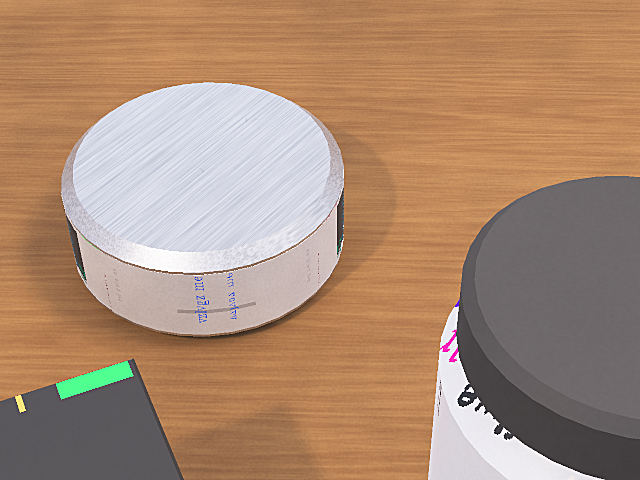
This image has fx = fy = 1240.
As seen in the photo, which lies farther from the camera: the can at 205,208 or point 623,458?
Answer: can at 205,208
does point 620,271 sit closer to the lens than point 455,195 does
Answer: Yes
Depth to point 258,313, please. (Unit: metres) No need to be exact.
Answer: 0.36
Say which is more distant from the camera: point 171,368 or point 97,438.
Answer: point 171,368
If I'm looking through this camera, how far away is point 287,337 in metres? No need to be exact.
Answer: 0.37
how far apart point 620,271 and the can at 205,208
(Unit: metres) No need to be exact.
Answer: 0.18
